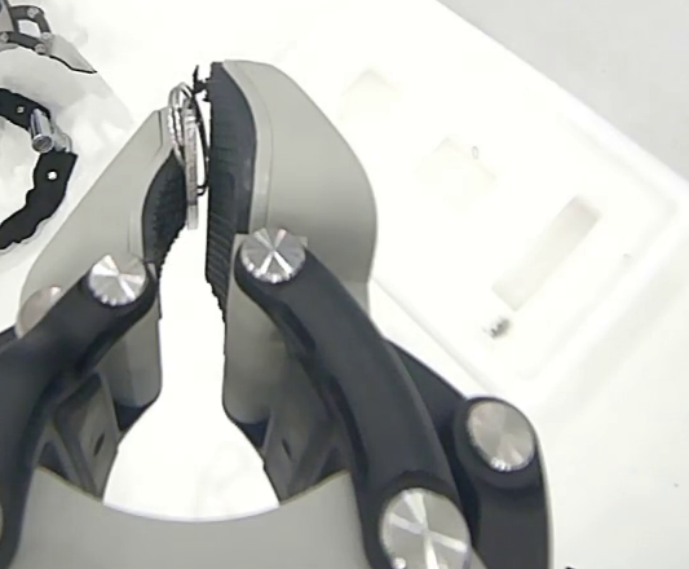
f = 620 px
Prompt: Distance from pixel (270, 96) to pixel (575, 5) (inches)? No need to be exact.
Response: around 50 in

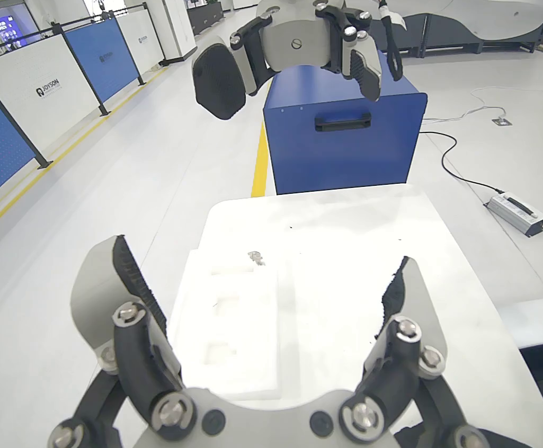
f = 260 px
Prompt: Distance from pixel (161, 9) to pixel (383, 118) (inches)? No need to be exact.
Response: around 254 in

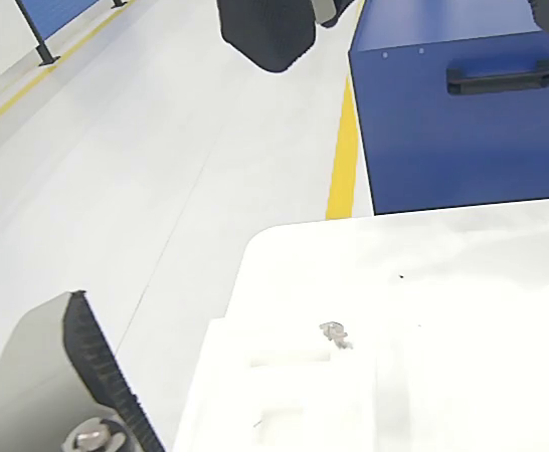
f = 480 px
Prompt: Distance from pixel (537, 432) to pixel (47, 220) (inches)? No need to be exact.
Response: around 91 in

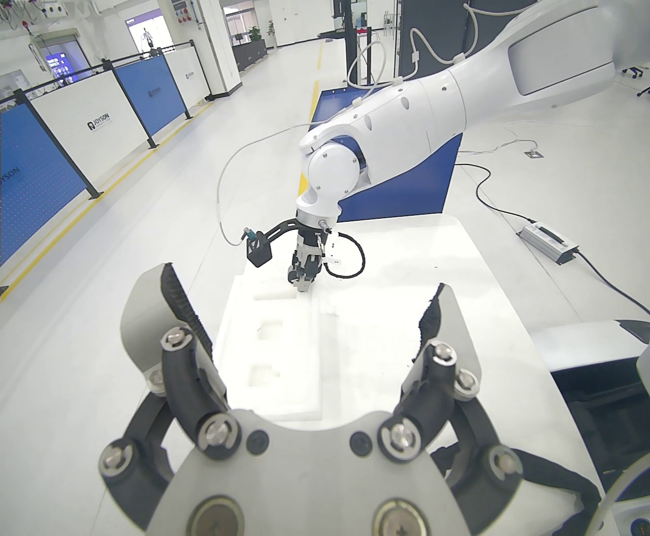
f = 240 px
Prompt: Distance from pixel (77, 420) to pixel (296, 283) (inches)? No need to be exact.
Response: around 52 in

